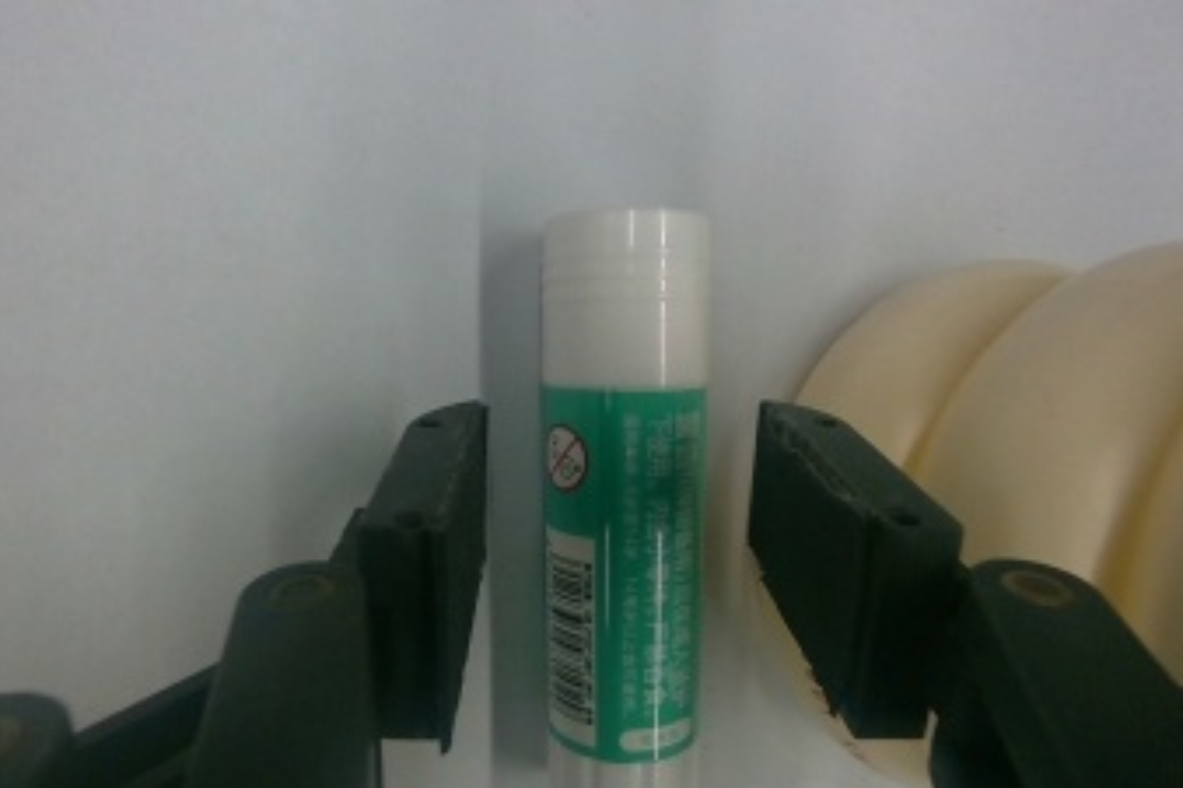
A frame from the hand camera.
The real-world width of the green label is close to 23mm.
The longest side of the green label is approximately 54mm.
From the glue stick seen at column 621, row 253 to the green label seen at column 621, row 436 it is 25mm.
